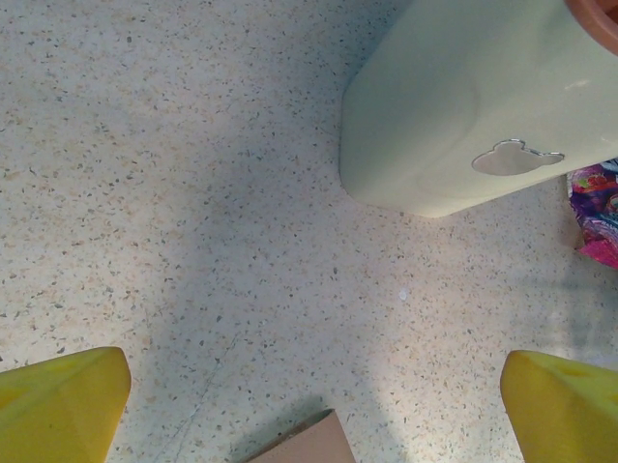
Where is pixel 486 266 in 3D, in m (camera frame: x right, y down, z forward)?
(0.168, 0.033, 0.353)

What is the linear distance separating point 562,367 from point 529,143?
0.533 feet

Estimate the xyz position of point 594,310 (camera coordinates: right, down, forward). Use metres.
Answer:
(0.301, 0.084, 0.394)

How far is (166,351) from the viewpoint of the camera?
237 mm

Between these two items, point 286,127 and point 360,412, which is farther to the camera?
point 286,127

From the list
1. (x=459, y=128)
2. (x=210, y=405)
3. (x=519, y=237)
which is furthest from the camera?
(x=519, y=237)

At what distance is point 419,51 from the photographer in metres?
0.224

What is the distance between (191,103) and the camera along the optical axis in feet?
0.933

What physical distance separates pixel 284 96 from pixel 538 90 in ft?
0.660

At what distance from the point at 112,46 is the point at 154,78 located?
0.036 m

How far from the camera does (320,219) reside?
0.301 metres

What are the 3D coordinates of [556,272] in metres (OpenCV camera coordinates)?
(0.257, 0.042, 0.387)

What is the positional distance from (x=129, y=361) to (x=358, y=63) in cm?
31.4

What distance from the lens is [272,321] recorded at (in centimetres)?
26.6

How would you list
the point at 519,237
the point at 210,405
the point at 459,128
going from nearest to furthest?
the point at 459,128 → the point at 210,405 → the point at 519,237

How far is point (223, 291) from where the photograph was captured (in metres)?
0.259

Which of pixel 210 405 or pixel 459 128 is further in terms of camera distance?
pixel 210 405

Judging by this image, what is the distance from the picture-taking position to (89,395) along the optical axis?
0.079m

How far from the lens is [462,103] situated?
193 millimetres

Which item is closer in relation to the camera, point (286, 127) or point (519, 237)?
point (286, 127)

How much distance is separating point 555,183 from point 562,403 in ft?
1.409

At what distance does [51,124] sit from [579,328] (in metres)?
0.494

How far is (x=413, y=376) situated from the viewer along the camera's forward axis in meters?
0.297
